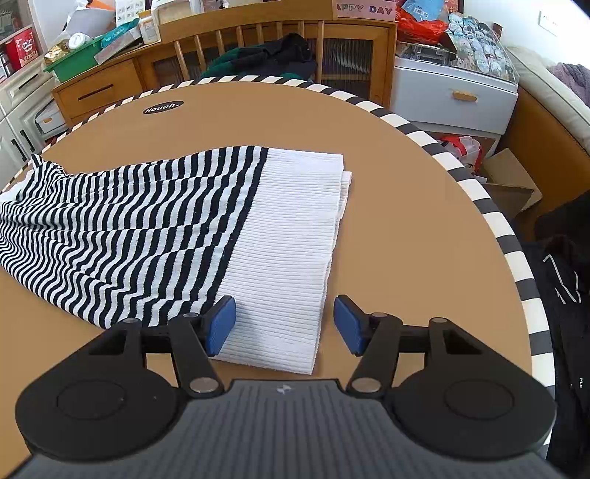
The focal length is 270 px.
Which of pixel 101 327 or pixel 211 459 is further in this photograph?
pixel 101 327

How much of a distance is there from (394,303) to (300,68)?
1.862 ft

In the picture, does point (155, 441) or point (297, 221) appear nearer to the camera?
point (155, 441)

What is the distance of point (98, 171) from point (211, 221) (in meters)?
0.225

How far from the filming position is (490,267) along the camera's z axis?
168 mm

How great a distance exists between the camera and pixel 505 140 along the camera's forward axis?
2.734 feet

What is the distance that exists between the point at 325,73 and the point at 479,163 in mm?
671

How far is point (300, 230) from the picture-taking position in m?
0.207

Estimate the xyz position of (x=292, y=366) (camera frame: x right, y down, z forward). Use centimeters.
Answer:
(0.5, 7.3, 14.8)

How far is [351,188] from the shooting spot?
0.757ft

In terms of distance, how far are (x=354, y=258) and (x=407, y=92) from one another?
811 millimetres

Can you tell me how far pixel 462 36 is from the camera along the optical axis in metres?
0.623

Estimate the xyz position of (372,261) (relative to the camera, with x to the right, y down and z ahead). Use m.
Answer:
(0.063, 0.016, 0.186)

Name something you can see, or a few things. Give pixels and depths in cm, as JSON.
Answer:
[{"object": "chair", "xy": [236, 41], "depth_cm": 60.6}, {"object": "garment", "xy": [177, 228], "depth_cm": 21.6}, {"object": "round desk", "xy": [406, 221], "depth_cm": 20.3}]

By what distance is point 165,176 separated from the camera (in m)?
0.258

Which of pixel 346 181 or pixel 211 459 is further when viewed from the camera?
pixel 346 181

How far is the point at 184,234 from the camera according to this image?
213 mm

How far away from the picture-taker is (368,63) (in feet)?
2.234
